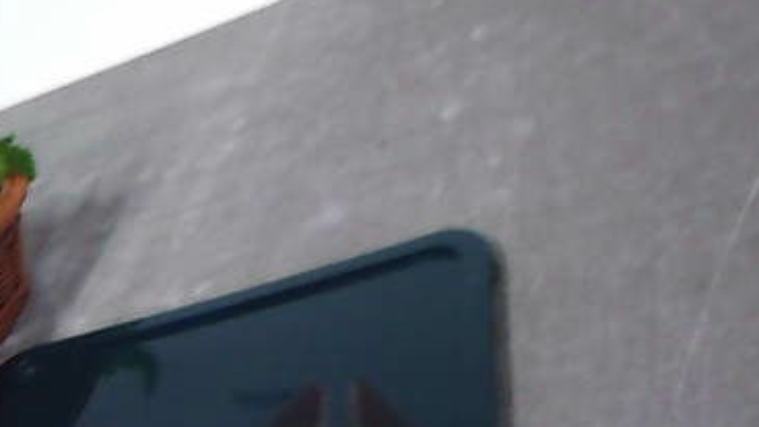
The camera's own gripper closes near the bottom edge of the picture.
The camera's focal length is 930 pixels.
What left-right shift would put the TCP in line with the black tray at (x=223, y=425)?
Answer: 4.3 centimeters to the left
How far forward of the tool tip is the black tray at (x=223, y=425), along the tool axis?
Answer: 20.0 centimeters
